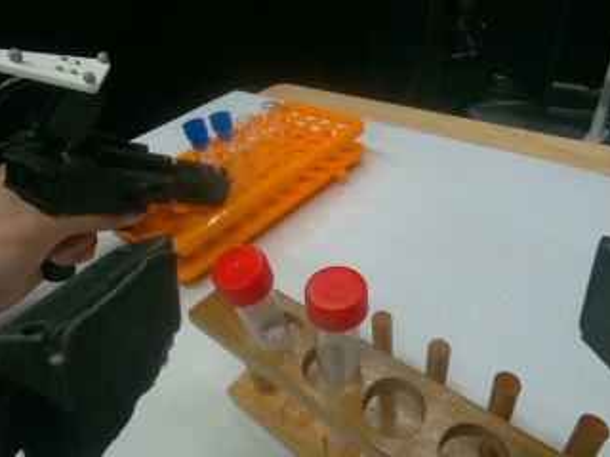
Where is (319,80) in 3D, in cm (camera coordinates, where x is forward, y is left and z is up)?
(169.4, -6.1, 60.5)

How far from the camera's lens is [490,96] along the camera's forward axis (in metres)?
1.932

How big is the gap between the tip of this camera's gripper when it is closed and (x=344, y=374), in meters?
0.061

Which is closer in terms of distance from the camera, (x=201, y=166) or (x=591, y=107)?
(x=201, y=166)

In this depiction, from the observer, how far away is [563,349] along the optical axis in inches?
9.50

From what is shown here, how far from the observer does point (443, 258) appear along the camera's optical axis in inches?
12.56

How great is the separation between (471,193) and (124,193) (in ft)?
0.952

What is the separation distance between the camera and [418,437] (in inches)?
5.39

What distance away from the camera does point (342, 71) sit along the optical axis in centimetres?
164.5

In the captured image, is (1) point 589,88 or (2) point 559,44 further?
(1) point 589,88

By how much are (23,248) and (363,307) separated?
243mm

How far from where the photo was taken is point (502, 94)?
1925mm

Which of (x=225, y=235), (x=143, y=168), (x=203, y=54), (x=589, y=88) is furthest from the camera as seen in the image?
(x=589, y=88)

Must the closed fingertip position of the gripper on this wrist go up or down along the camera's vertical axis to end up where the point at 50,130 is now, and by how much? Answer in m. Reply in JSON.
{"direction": "up", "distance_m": 0.067}

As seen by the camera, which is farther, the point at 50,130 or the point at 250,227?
the point at 250,227

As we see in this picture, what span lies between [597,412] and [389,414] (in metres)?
0.140

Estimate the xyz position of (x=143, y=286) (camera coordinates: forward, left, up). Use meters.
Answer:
(0.074, 0.028, -0.010)

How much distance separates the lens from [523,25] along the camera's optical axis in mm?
1624

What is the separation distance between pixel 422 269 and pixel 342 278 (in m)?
0.193

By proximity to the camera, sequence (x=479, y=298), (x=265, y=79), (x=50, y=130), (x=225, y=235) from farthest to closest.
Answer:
(x=265, y=79)
(x=225, y=235)
(x=479, y=298)
(x=50, y=130)

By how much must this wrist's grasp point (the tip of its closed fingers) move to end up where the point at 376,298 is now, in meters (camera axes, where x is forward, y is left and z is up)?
(0.187, -0.035, -0.042)

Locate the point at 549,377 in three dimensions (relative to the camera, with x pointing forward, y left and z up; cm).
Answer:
(23.0, -14.3, -8.8)

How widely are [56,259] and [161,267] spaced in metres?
0.271

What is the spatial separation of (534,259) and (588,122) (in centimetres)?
169.6

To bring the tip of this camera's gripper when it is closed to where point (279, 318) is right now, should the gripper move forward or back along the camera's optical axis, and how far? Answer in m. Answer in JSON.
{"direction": "forward", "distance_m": 0.055}

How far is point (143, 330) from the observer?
0.242 feet

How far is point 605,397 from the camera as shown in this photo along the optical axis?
0.216 meters
